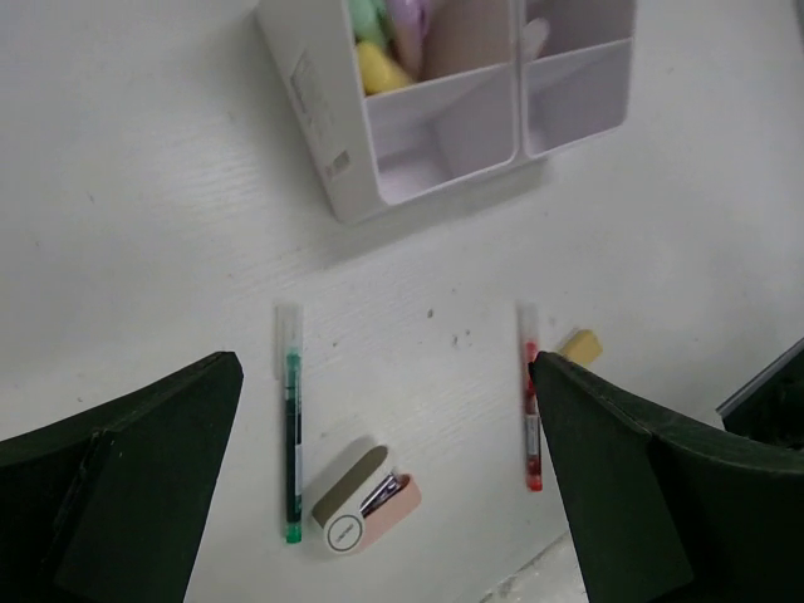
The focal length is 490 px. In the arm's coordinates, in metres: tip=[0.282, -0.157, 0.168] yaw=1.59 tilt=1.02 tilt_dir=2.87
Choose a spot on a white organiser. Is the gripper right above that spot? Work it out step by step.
White organiser: at (490, 112)
Spot straight below the gripper: (284, 352)
Error right in the picture ≈ 0.104 m
Error up in the picture ≈ 0.138 m
Picture right, in the arm's axes = (cos(yaw), sin(yaw)) = (cos(1.59), sin(1.59)) = (-0.019, 1.000)
Picture up, in the arm's axes = (-sin(yaw), cos(yaw)) = (-1.000, -0.019)
Move = error right * picture right + error up * picture up = 0.104 * (-0.019, 1.000) + 0.138 * (-1.000, -0.019) = (-0.140, 0.101) m
Target = tip + move = (0.282, -0.157) + (-0.140, 0.101) = (0.142, -0.056) m
Length of the move = sqrt((-0.140)^2 + 0.101^2) = 0.173 m
Lined up (within 0.02 m)? 0.173 >= 0.02, so no
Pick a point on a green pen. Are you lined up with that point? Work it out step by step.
Green pen: at (289, 313)
Spot straight below the gripper: (284, 352)
Error right in the picture ≈ 0.003 m
Error up in the picture ≈ 0.024 m
Picture right, in the arm's axes = (cos(yaw), sin(yaw)) = (cos(1.59), sin(1.59)) = (-0.019, 1.000)
Picture up, in the arm's axes = (-sin(yaw), cos(yaw)) = (-1.000, -0.019)
Move = error right * picture right + error up * picture up = 0.003 * (-0.019, 1.000) + 0.024 * (-1.000, -0.019) = (-0.024, 0.003) m
Target = tip + move = (0.282, -0.157) + (-0.024, 0.003) = (0.258, -0.154) m
Length of the move = sqrt((-0.024)^2 + 0.003^2) = 0.024 m
Lined up (within 0.02 m)? 0.024 >= 0.02, so no
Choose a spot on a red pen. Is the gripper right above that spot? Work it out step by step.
Red pen: at (525, 310)
Spot straight below the gripper: (284, 352)
Error right in the picture ≈ 0.182 m
Error up in the picture ≈ 0.029 m
Picture right, in the arm's axes = (cos(yaw), sin(yaw)) = (cos(1.59), sin(1.59)) = (-0.019, 1.000)
Picture up, in the arm's axes = (-sin(yaw), cos(yaw)) = (-1.000, -0.019)
Move = error right * picture right + error up * picture up = 0.182 * (-0.019, 1.000) + 0.029 * (-1.000, -0.019) = (-0.032, 0.181) m
Target = tip + move = (0.282, -0.157) + (-0.032, 0.181) = (0.250, 0.024) m
Length of the move = sqrt((-0.032)^2 + 0.181^2) = 0.184 m
Lined up (within 0.02 m)? 0.184 >= 0.02, so no
